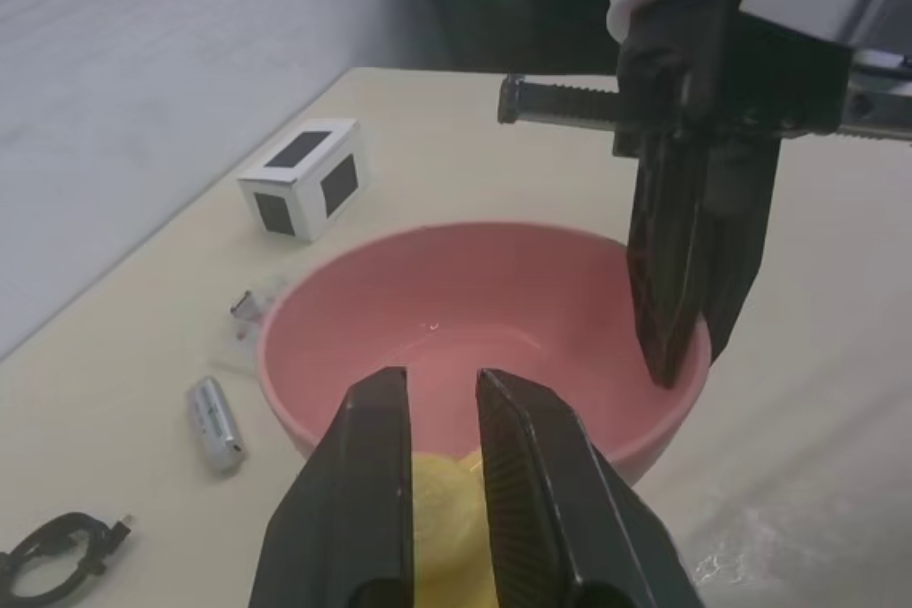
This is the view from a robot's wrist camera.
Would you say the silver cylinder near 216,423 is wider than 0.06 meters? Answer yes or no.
No.
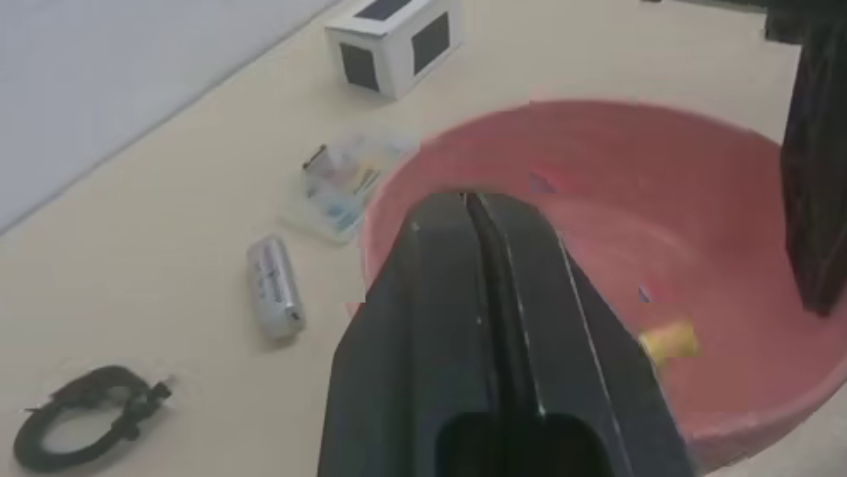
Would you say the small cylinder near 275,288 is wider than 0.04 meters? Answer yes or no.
No.
